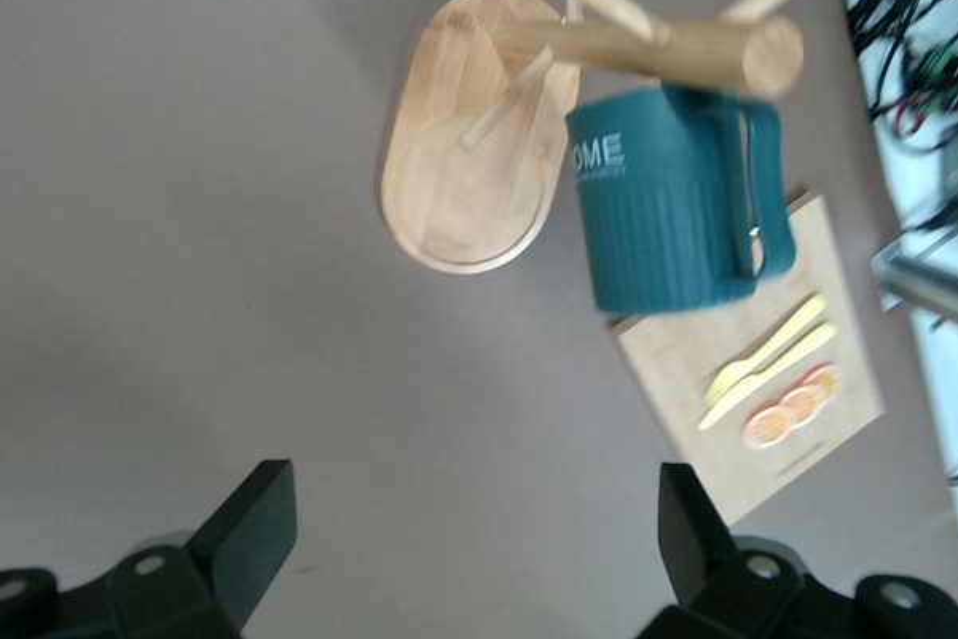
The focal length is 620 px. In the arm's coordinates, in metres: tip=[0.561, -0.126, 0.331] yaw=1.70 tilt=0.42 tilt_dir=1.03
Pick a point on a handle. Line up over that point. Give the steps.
Handle: at (762, 121)
Spot straight below the gripper: (351, 205)
Error right in the picture ≈ 0.139 m
Error up in the picture ≈ 0.084 m
Picture right, in the arm's axes = (cos(yaw), sin(yaw)) = (cos(1.70), sin(1.70)) = (-0.129, 0.992)
Picture up, in the arm's axes = (-sin(yaw), cos(yaw)) = (-0.992, -0.129)
Move = error right · picture right + error up · picture up = 0.139 · (-0.129, 0.992) + 0.084 · (-0.992, -0.129) = (-0.101, 0.127) m
New position = tip + move = (0.561, -0.126) + (-0.101, 0.127) = (0.460, 0.001) m
Length of the move = √((-0.101)² + 0.127²) = 0.162 m
Already lined up (within 0.02 m)? 0.162 ≥ 0.02, so no
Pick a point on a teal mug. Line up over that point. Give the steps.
Teal mug: at (671, 190)
Spot straight below the gripper: (351, 205)
Error right in the picture ≈ 0.113 m
Error up in the picture ≈ 0.055 m
Picture right, in the arm's axes = (cos(yaw), sin(yaw)) = (cos(1.70), sin(1.70)) = (-0.129, 0.992)
Picture up, in the arm's axes = (-sin(yaw), cos(yaw)) = (-0.992, -0.129)
Move = error right · picture right + error up · picture up = 0.113 · (-0.129, 0.992) + 0.055 · (-0.992, -0.129) = (-0.069, 0.105) m
New position = tip + move = (0.561, -0.126) + (-0.069, 0.105) = (0.492, -0.021) m
Length of the move = √((-0.069)² + 0.105²) = 0.126 m
Already lined up (within 0.02 m)? 0.126 ≥ 0.02, so no
